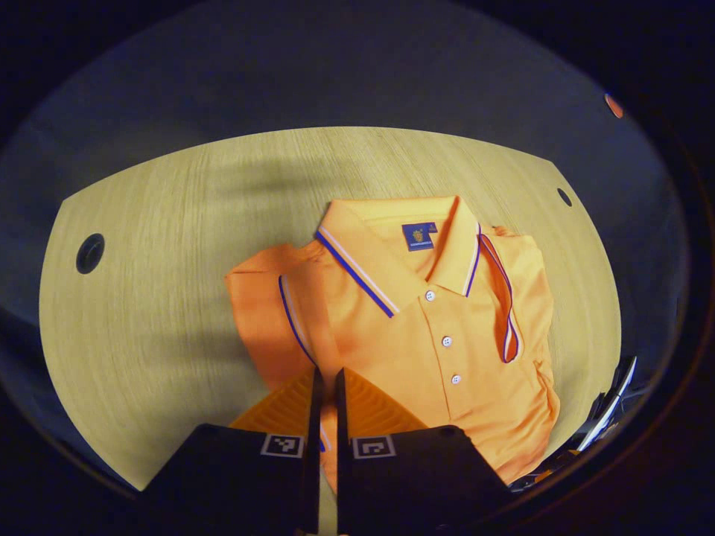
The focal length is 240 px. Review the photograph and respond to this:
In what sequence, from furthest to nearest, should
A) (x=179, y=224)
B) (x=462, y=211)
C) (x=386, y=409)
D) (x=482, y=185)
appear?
(x=482, y=185) > (x=462, y=211) > (x=179, y=224) > (x=386, y=409)

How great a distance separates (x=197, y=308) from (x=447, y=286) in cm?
22.0

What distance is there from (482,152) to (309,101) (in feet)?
1.03

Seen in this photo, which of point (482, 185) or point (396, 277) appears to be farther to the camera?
point (482, 185)

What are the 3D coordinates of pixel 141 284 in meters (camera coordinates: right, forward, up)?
(-0.203, 0.156, -0.017)

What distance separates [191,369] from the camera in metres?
0.14

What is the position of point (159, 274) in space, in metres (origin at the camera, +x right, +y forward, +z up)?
(-0.183, 0.165, -0.006)

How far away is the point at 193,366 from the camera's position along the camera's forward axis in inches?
5.65

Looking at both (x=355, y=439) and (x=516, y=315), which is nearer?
(x=355, y=439)

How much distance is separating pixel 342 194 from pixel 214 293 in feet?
0.55

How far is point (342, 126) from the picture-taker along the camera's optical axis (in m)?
0.29

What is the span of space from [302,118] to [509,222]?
324mm

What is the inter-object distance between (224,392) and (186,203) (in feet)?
0.71

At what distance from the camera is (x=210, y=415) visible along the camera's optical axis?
0.13 metres

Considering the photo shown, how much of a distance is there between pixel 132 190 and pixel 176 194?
87mm

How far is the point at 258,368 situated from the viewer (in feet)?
0.50

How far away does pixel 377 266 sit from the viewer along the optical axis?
0.20 m

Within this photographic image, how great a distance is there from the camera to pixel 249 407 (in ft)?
0.47

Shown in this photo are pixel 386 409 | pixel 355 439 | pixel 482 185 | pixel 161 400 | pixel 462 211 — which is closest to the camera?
pixel 355 439

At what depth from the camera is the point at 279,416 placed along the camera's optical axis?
0.265 feet

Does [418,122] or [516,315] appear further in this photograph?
[418,122]

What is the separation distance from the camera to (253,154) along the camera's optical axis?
0.24m

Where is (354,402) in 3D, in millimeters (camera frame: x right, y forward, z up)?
(0, 100, -74)
